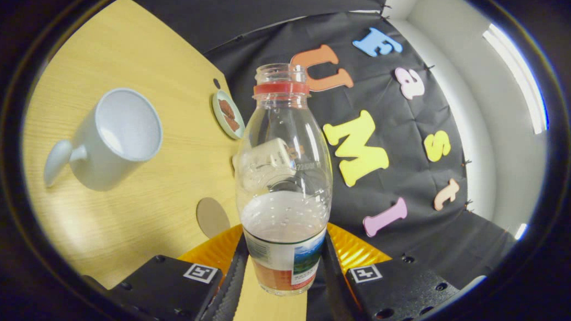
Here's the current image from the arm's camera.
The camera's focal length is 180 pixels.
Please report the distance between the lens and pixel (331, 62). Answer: about 82.7 cm
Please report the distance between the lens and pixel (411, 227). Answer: about 81.6 cm
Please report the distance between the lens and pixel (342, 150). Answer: about 81.2 cm
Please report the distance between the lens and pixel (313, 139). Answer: about 9.7 cm
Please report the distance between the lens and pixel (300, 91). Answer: about 9.4 cm
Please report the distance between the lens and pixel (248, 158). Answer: about 9.7 cm
